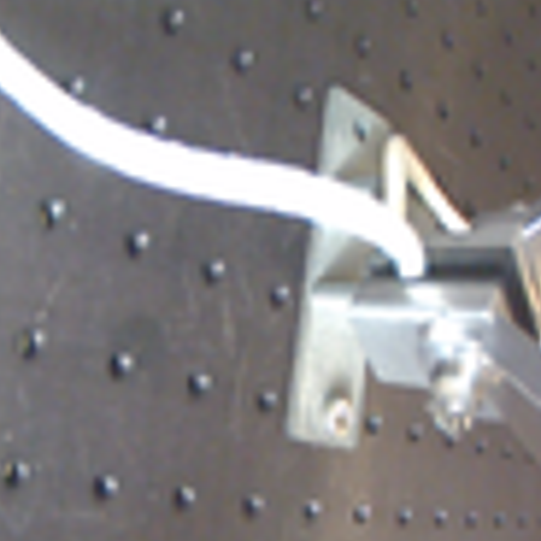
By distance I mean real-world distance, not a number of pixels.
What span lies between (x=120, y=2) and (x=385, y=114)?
10.4 cm

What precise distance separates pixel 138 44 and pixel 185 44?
0.015m

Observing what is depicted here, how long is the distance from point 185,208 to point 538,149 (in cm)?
20.7

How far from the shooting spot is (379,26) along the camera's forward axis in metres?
0.220

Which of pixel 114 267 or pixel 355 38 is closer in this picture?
pixel 114 267

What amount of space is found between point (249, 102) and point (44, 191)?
0.067m

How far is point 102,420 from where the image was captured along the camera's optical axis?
0.496ft

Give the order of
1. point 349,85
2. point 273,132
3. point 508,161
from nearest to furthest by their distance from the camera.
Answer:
1. point 273,132
2. point 349,85
3. point 508,161

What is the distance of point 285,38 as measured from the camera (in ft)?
0.628

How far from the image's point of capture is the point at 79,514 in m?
0.146

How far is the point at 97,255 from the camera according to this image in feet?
0.497

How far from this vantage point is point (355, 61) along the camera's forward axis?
21.1 cm

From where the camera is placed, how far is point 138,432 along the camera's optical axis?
157 millimetres

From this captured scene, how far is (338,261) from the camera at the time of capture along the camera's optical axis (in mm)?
200

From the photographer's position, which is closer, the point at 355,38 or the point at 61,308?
the point at 61,308

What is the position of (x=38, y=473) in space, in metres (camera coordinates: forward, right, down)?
(0.140, -0.057, 0.037)

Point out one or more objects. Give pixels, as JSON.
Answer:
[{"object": "cable", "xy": [144, 144]}, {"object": "clip", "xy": [344, 296]}]

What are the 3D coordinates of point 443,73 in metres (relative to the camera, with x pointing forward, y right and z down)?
(0.244, 0.071, -0.061)
